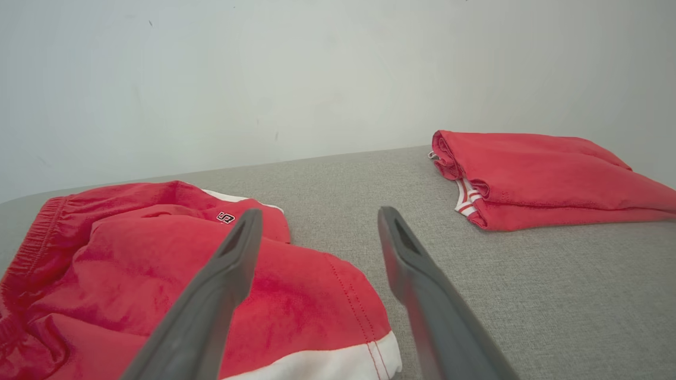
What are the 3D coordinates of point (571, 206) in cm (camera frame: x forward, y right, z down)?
(26.8, 21.5, 1.6)

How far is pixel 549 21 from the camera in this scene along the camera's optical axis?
54.7cm

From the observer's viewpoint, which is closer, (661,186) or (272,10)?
(661,186)

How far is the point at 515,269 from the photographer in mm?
224

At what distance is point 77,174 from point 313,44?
63.6 cm

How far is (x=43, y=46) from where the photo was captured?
56.1cm

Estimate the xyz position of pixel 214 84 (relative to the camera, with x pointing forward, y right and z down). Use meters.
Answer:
(0.597, -0.250, -0.213)

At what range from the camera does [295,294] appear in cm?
18.4

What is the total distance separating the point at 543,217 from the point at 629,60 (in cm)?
56.7

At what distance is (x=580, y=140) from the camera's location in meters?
0.37

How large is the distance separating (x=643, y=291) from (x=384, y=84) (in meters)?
0.51

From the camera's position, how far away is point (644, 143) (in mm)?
641

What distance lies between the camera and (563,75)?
0.59 metres

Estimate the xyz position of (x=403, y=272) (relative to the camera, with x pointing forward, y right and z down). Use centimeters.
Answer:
(8.2, 1.9, 2.4)

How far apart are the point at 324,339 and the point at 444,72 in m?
0.57

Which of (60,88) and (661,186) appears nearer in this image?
(661,186)

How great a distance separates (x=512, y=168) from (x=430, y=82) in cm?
35.2

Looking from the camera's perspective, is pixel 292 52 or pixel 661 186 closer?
pixel 661 186

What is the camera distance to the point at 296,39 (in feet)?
1.85

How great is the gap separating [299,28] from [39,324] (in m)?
0.56

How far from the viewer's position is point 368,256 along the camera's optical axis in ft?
0.81
